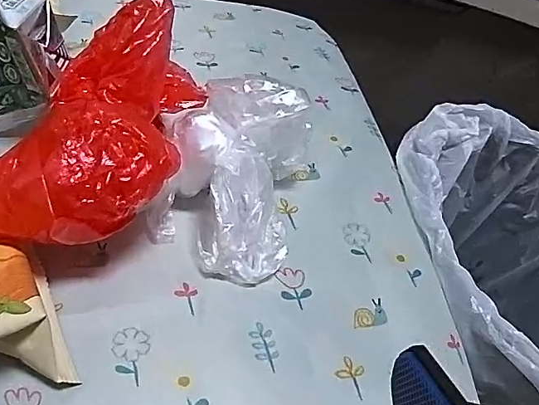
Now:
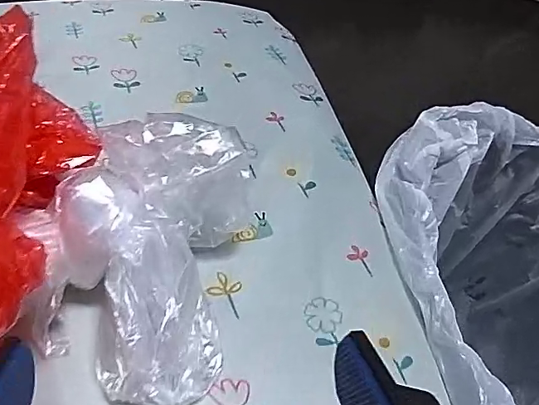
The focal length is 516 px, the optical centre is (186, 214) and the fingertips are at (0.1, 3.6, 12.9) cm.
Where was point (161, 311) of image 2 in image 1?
[249, 208]
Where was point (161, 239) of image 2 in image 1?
[251, 159]
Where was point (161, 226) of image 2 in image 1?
[251, 151]
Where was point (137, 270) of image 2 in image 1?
[234, 178]
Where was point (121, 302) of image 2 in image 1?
[220, 200]
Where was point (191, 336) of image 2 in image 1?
[267, 232]
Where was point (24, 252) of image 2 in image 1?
[168, 148]
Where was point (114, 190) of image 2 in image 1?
[220, 123]
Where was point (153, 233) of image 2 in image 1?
[246, 154]
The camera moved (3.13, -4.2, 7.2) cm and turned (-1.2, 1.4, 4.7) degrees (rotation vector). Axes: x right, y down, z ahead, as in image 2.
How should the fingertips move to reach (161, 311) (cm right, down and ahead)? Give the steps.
Match in image 1: (249, 208)
Lens distortion: small
Without the rotation = (249, 208) rotated by (1.2, -1.4, -4.7) degrees = (235, 193)
Disparity in y = 193 − 311 = -118 px
Pixels from centre = 193 − 214 = -21 px
Depth = (focal length × move down − pixels from centre × move ahead) ÷ disparity = (516 × (-4.2) − (-21) × 7.2) ÷ (-118) = (-2167.2 − (-151.2)) ÷ (-118) = -2016 ÷ (-118) = 17.1 cm
Right of the camera = (x − centre x) × depth ÷ focal length = (161 − 186) × 17.1 ÷ 516 = -0.8 cm
Down from the camera = (y − centre y) × depth ÷ focal length = (311 − 214) × 17.1 ÷ 516 = 3.2 cm
From the fingertips = (right, down, depth) − fingertips = (-0.8, 3.2, 17.1) − (0.1, 3.6, 12.9) = (-0.9, -0.4, 4.2) cm
Between the fingers? no
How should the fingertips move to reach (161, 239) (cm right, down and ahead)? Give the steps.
Match in image 1: (251, 159)
Lens distortion: small
Without the rotation = (251, 159) rotated by (1.2, -1.4, -4.7) degrees = (233, 144)
Disparity in y = 144 − 239 = -95 px
Pixels from centre = 144 − 214 = -70 px
Depth = (focal length × move down − pixels from centre × move ahead) ÷ disparity = (516 × (-4.2) − (-70) × 7.2) ÷ (-95) = (-2167.2 − (-504)) ÷ (-95) = -1663.2 ÷ (-95) = 17.5 cm
Right of the camera = (x − centre x) × depth ÷ focal length = (161 − 186) × 17.5 ÷ 516 = -0.8 cm
Down from the camera = (y − centre y) × depth ÷ focal length = (239 − 214) × 17.5 ÷ 516 = 0.8 cm
From the fingertips = (right, down, depth) − fingertips = (-0.8, 0.8, 17.5) − (0.1, 3.6, 12.9) = (-0.9, -2.8, 4.6) cm
Between the fingers? no
